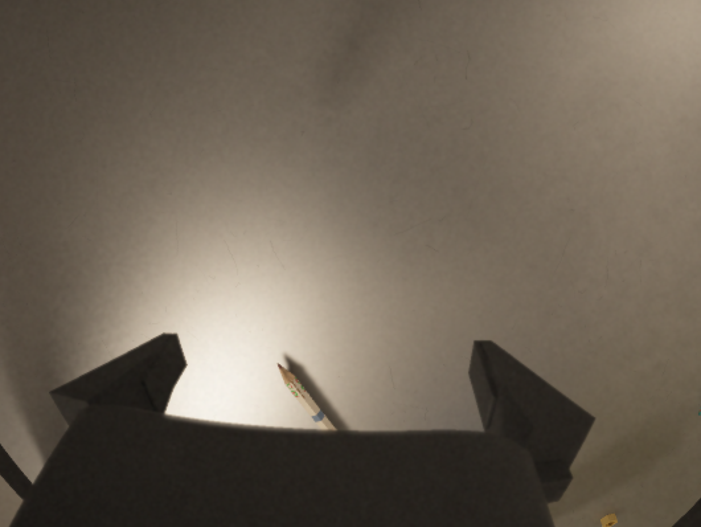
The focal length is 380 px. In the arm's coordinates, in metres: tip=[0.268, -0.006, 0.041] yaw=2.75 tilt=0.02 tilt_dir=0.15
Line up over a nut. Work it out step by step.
Nut: pixel (609, 521)
Going straight down, the gripper lands at: (340, 266)
Gap right in the picture ≈ 0.243 m
Gap up in the picture ≈ -0.272 m
Picture right, in the arm's axes = (cos(yaw), sin(yaw)) = (cos(2.75), sin(2.75)) = (-0.924, 0.382)
Picture up, in the arm's axes = (-sin(yaw), cos(yaw)) = (-0.382, -0.924)
Move = gap right · picture right + gap up · picture up = 0.243 · (-0.924, 0.382) + (-0.272) · (-0.382, -0.924) = (-0.121, 0.344) m
New position = tip + move = (0.268, -0.006) + (-0.121, 0.344) = (0.147, 0.338) m
Distance to move = √((-0.121)² + 0.344²) = 0.365 m
Already lined up (within 0.02 m)? 0.365 ≥ 0.02, so no
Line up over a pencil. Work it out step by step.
Pencil: pixel (306, 399)
Going straight down, the gripper lands at: (340, 266)
Gap right in the picture ≈ -0.021 m
Gap up in the picture ≈ -0.074 m
Picture right, in the arm's axes = (cos(yaw), sin(yaw)) = (cos(2.75), sin(2.75)) = (-0.924, 0.382)
Picture up, in the arm's axes = (-sin(yaw), cos(yaw)) = (-0.382, -0.924)
Move = gap right · picture right + gap up · picture up = -0.021 · (-0.924, 0.382) + (-0.074) · (-0.382, -0.924) = (0.048, 0.060) m
New position = tip + move = (0.268, -0.006) + (0.048, 0.060) = (0.316, 0.054) m
Distance to move = √(0.048² + 0.060²) = 0.077 m
Already lined up (within 0.02 m)? 0.077 ≥ 0.02, so no
